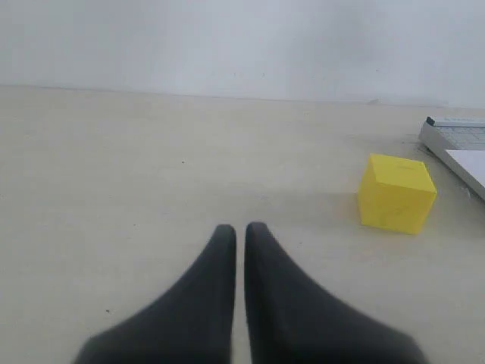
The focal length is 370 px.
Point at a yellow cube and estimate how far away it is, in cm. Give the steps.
Position in the image: (398, 192)
Opposite edges: (360, 186), (432, 200)
Span in the image = √((432 - 360)² + (200 - 186)²) = 73 px
Actual span ≈ 8.2 cm
Depth = focal length × actual span / span in the image = 370 × 8.2 / 73 = 41.6 cm
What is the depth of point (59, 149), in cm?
47.4
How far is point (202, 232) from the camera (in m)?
0.380
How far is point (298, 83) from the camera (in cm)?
69.9
